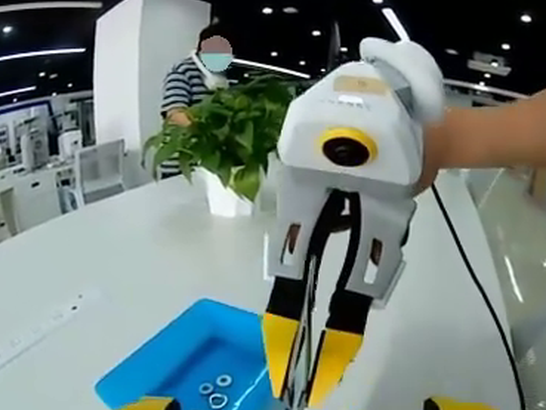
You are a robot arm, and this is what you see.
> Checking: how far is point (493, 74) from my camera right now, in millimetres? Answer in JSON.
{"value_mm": 4511}
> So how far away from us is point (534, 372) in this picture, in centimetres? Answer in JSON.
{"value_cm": 23.2}
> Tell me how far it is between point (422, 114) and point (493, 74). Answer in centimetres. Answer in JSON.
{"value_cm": 647.2}
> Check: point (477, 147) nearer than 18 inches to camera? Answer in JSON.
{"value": true}
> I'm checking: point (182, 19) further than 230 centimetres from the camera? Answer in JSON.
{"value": true}
